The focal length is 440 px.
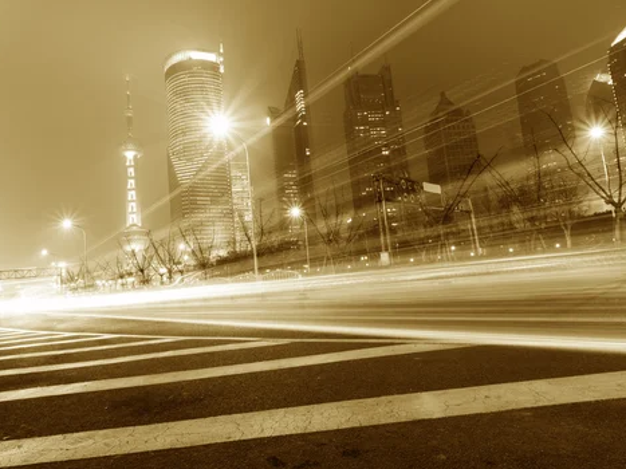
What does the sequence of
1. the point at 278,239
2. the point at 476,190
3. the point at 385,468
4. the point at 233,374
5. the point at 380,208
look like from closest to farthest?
1. the point at 385,468
2. the point at 233,374
3. the point at 380,208
4. the point at 476,190
5. the point at 278,239

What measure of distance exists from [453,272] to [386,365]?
1216cm

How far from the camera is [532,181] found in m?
45.5

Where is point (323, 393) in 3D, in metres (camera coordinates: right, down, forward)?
(0.09, 1.38, 3.83)

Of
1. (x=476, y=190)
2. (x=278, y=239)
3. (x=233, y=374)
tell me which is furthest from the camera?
(x=278, y=239)

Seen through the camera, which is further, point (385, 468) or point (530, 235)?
point (530, 235)

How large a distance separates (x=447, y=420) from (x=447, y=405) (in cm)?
30

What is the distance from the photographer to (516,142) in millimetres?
43124

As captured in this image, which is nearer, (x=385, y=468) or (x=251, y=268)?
(x=385, y=468)

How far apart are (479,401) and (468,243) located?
47981 millimetres

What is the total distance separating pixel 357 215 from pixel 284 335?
5721 cm

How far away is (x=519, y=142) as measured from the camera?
43.1m

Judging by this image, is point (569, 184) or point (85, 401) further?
point (569, 184)

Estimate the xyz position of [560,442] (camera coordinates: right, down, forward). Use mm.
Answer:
(1413, 1188, 2546)

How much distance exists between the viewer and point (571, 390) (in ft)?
11.3

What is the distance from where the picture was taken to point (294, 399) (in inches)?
145

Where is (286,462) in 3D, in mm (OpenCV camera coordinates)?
(-155, 1306, 2523)

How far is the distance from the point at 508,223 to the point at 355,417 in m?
50.0

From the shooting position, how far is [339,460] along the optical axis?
8.25ft

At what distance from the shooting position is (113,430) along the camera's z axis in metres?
3.27

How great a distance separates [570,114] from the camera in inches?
2025

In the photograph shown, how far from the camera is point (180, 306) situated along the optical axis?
2104cm

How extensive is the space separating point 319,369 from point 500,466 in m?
2.59
